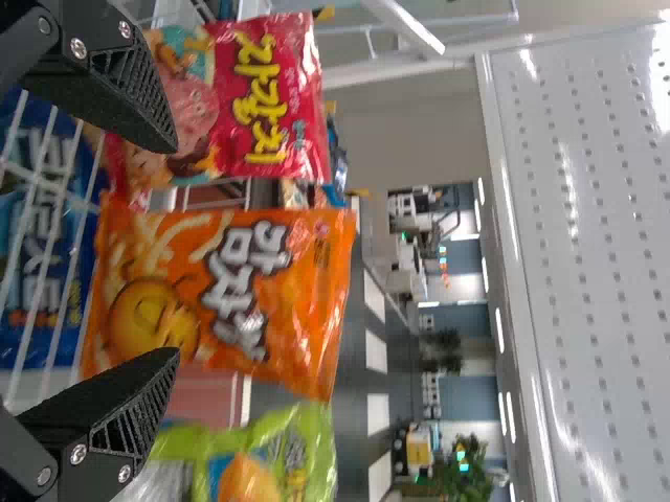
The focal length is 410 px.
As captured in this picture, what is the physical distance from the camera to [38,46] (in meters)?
0.086

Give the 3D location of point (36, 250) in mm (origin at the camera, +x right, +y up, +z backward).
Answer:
(-265, -2, -357)

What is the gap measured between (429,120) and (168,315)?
70.93 inches

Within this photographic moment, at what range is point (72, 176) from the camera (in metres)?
0.378

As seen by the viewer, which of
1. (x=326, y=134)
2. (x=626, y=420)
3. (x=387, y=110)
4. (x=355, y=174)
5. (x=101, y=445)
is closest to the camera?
(x=101, y=445)

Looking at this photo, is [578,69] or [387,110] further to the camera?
[387,110]

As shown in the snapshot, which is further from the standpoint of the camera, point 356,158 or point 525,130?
point 356,158

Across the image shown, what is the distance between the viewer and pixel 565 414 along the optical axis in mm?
299

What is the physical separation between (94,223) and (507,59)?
429 millimetres

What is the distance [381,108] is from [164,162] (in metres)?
1.639

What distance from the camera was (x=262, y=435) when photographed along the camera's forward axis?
302mm

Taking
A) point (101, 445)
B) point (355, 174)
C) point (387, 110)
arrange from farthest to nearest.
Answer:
point (355, 174), point (387, 110), point (101, 445)

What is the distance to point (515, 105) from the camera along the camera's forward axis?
385 millimetres

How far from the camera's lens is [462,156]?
211.9 centimetres

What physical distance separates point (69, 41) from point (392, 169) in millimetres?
2255

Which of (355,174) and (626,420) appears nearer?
(626,420)

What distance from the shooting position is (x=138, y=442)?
4.76 inches

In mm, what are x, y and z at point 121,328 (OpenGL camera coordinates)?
(-172, -64, -324)

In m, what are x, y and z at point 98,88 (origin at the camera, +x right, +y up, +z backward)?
(-0.064, 0.043, -0.108)

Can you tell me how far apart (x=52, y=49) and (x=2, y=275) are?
0.341 meters

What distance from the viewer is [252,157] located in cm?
40.5

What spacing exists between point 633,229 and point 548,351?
12.2 cm

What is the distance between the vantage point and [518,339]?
0.321 metres
